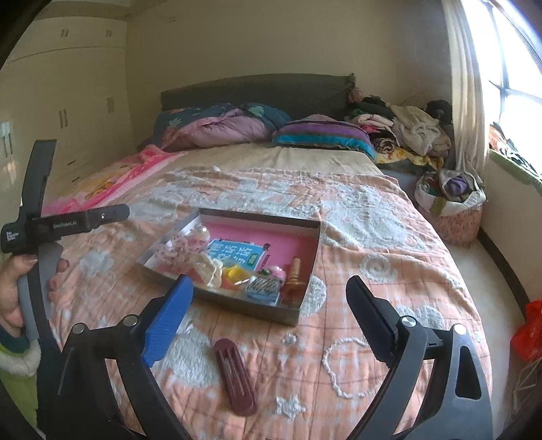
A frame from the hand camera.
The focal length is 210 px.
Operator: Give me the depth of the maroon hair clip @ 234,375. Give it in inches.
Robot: 8.0 in
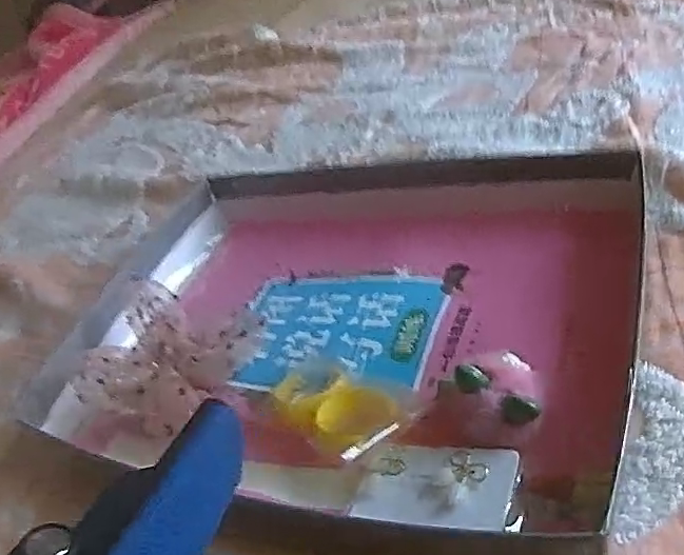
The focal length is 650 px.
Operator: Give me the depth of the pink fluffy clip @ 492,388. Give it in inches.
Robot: 9.3 in
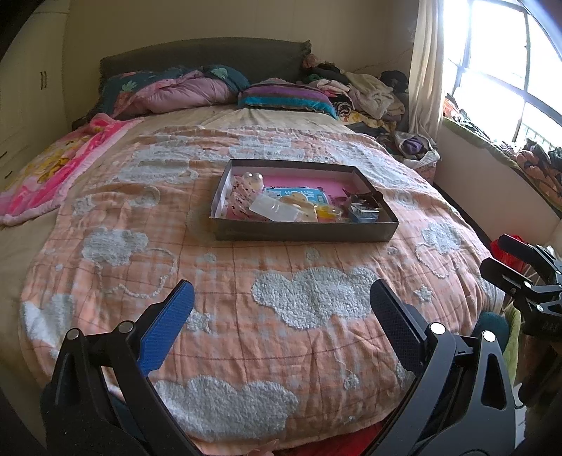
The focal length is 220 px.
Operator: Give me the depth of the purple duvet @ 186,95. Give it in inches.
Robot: 42.0 in
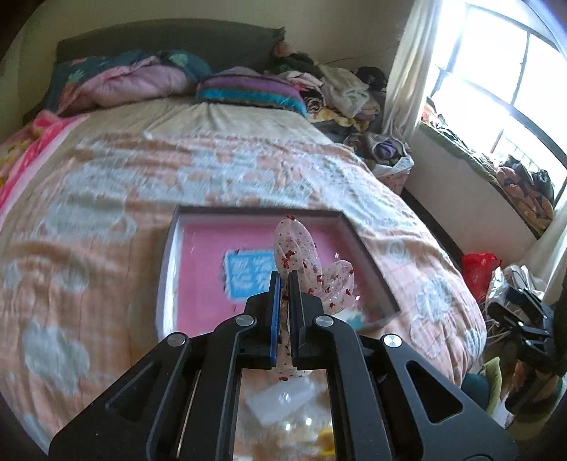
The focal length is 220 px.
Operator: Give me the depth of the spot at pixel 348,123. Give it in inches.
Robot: 63.0 in
